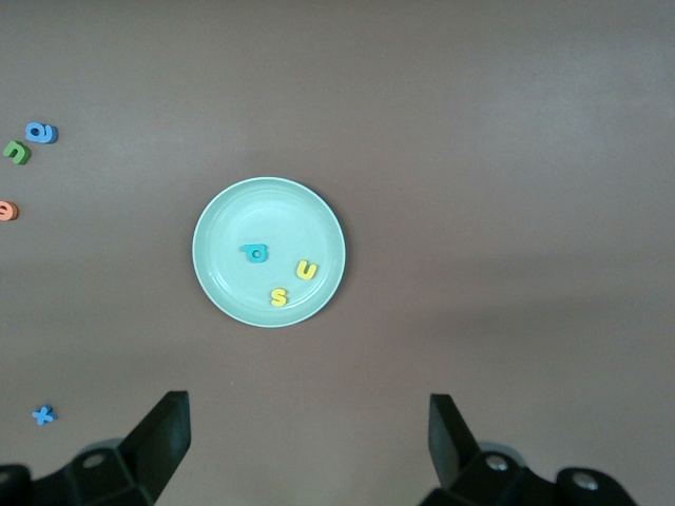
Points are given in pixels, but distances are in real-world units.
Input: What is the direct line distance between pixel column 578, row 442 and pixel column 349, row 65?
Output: Pixel column 349, row 65 lies at a distance from pixel column 578, row 442 of about 25.1 inches.
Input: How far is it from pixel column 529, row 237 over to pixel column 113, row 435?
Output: Straight-line distance, pixel column 529, row 237 to pixel column 113, row 435: 26.3 inches.
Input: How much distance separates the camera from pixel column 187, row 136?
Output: Looking through the camera, pixel column 187, row 136 is about 20.9 inches away.
